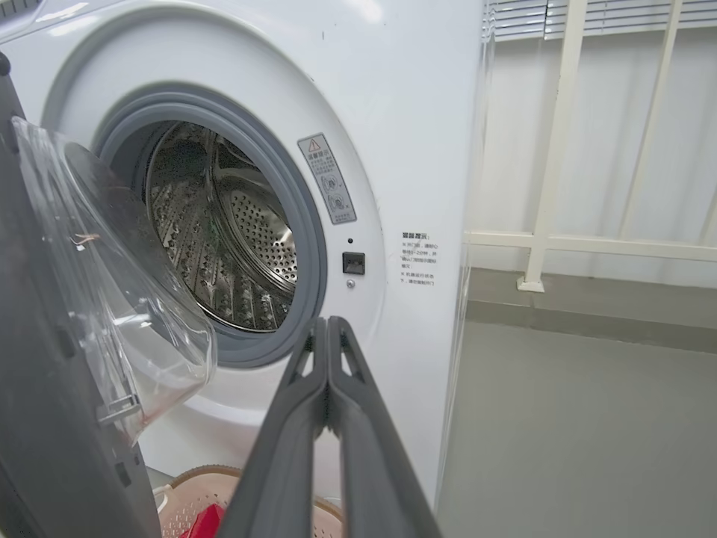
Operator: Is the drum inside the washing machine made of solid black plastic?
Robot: No, the drum is shiny, silver-coloured metal.
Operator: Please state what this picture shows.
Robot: The picture shows a gripper in front of a white front-loading washing machine whose door is open.
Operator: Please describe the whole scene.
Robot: A white front-loading washing machine stands with its door open, revealing an empty-looking metal drum, while the grey fingers of a gripper extend into view from below. A pale basket containing something red sits beneath the machine's opening. To the right are a smooth grey floor, a cream-coloured railing, and part of a set of blinds.
Operator: From where the camera stands, is the spot at (598, 113) or the spot at (523, 479) closer? Reply in plain English.
Robot: Of the spot at (598, 113) and the spot at (523, 479), the one in front from the camera's view is the spot at (523, 479).
Operator: Say the depth of the pale railing at (559, 134). (Unit: m) Reply in plain English.
Robot: In this image, the depth of the pale railing at (559, 134) is roughly 0.941 meters.
Operator: The spot at (396, 316) — depth? (Unit: m) Reply in plain English.
Robot: Relative to the camera, the spot at (396, 316) sits at a depth of 0.341 meters.
